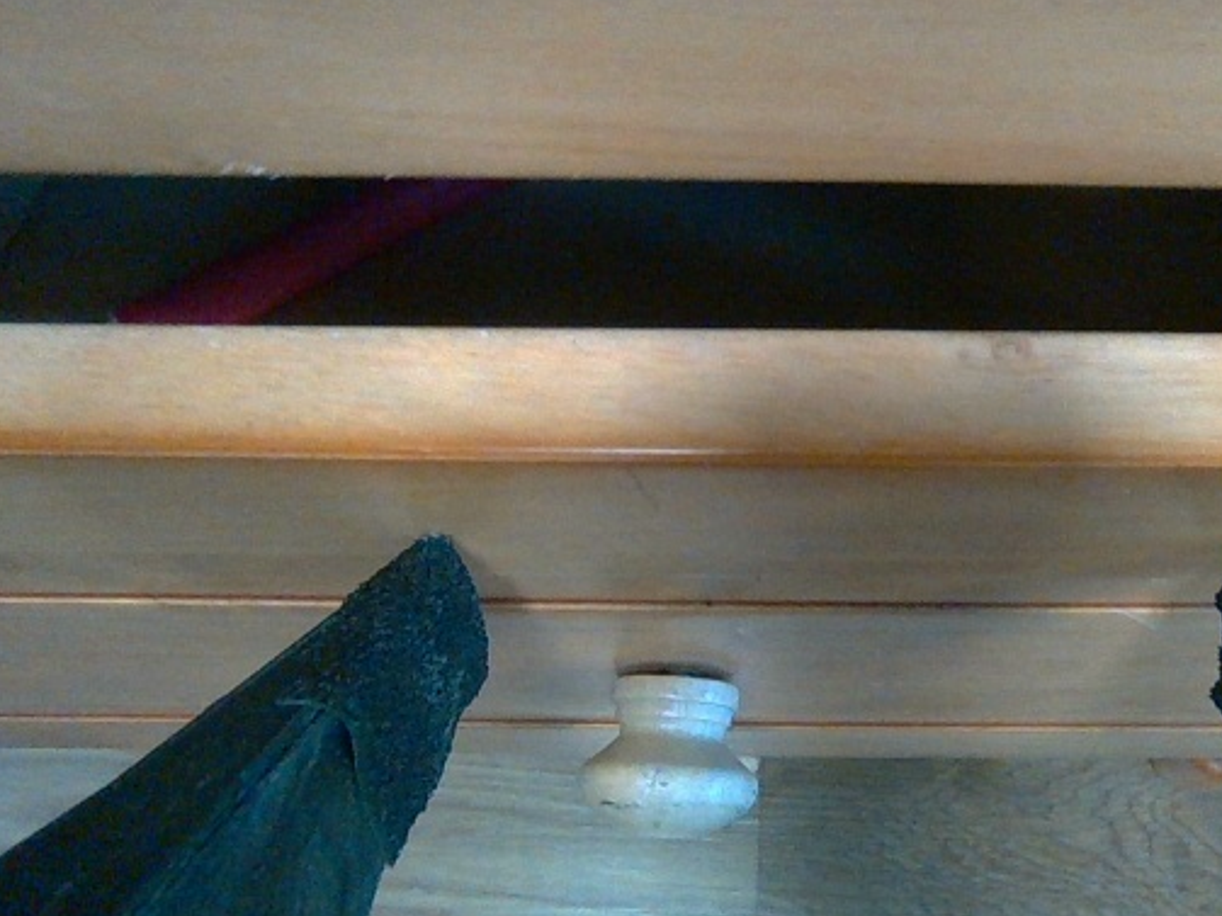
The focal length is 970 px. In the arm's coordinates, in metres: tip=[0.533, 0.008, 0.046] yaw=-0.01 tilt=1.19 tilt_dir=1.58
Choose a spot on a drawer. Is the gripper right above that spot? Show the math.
Drawer: pixel (749, 394)
Spot straight below the gripper: (825, 569)
Error right in the image ≈ -0.007 m
Error up in the image ≈ 0.001 m
Image right, in the arm's axes = (cos(yaw), sin(yaw)) = (cos(-0.01), sin(-0.01)) = (1.000, -0.010)
Image up, in the arm's axes = (-sin(yaw), cos(yaw)) = (0.010, 1.000)
Move = error right × image right + error up × image up = -0.007 × (1.000, -0.010) + 0.001 × (0.010, 1.000) = (-0.007, 0.001) m
Goal = tip + move = (0.533, 0.008) + (-0.007, 0.001) = (0.526, 0.009) m
Length of the move = √((-0.007)² + 0.001²) = 0.007 m
Lined up (within 0.02 m)? 0.007 < 0.02, so yes
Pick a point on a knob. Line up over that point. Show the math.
Knob: pixel (669, 749)
Spot straight below the gripper: (825, 569)
Error right in the image ≈ -0.018 m
Error up in the image ≈ -0.010 m
Image right, in the arm's axes = (cos(yaw), sin(yaw)) = (cos(-0.01), sin(-0.01)) = (1.000, -0.010)
Image up, in the arm's axes = (-sin(yaw), cos(yaw)) = (0.010, 1.000)
Move = error right × image right + error up × image up = -0.018 × (1.000, -0.010) + (-0.010) × (0.010, 1.000) = (-0.018, -0.010) m
Goal = tip + move = (0.533, 0.008) + (-0.018, -0.010) = (0.515, -0.002) m
Length of the move = √((-0.018)² + (-0.010)²) = 0.021 m
Lined up before the move (within 0.02 m)? 0.021 ≥ 0.02, so no
